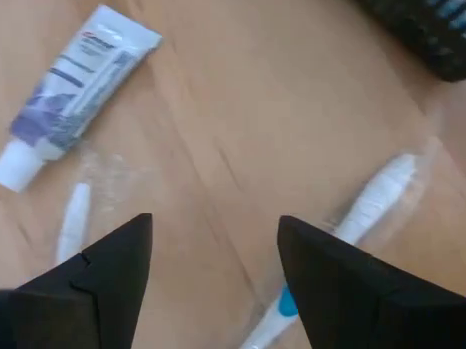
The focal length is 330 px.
Prompt: Would the toothpaste tube get closer to the centre if the camera's view shifted left?
Response: yes

Prompt: Should an alarm that triggers when the toothpaste tube is right of the gripper in the camera view stay silent?
Response: yes

